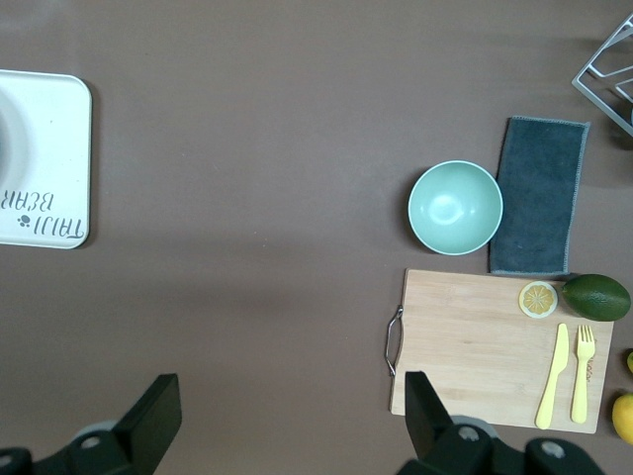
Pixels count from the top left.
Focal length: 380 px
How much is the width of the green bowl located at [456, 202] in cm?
about 13.1 cm

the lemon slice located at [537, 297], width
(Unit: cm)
about 5.9 cm

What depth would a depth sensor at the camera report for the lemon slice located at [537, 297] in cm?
about 58.2 cm

